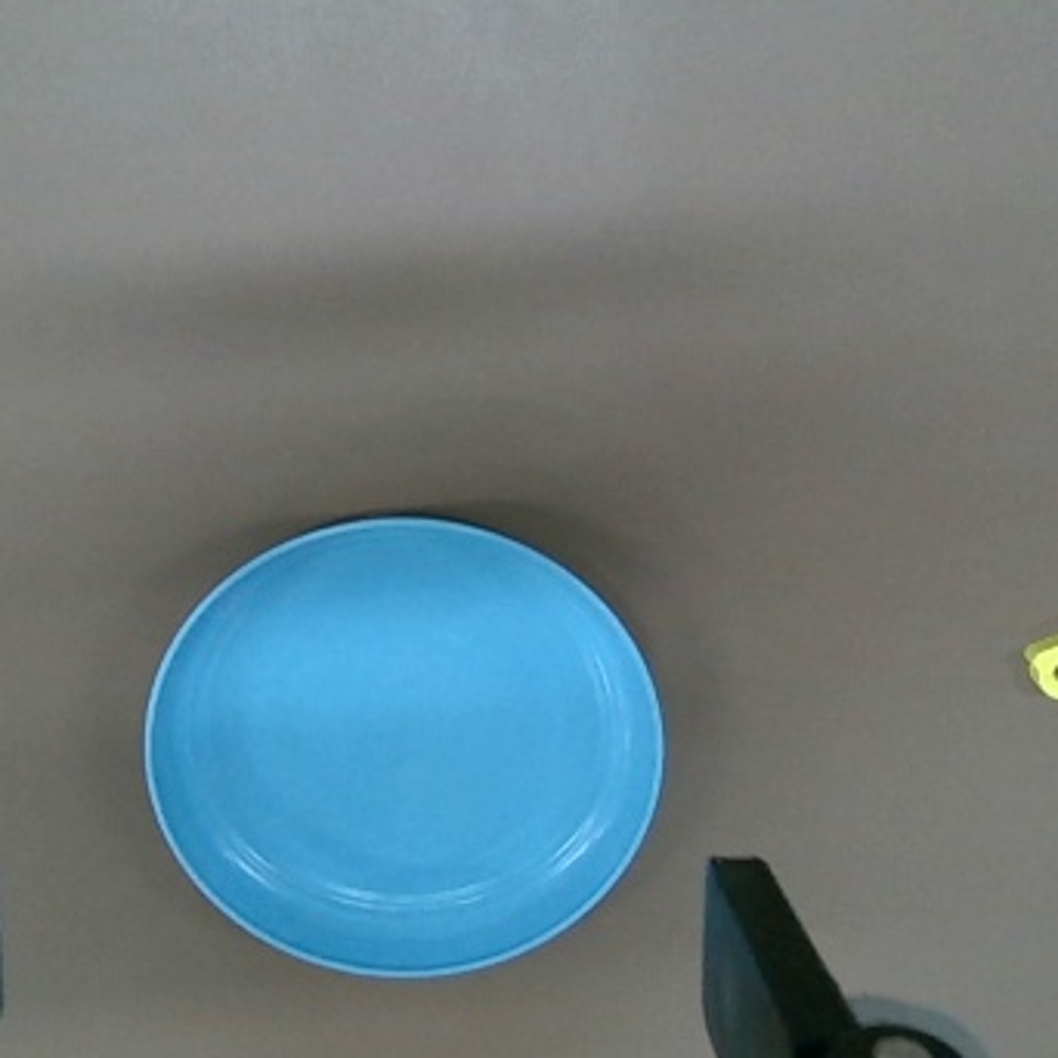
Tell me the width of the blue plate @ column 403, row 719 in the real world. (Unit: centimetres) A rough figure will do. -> 20 centimetres
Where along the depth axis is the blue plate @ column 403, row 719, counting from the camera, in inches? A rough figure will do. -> 19 inches
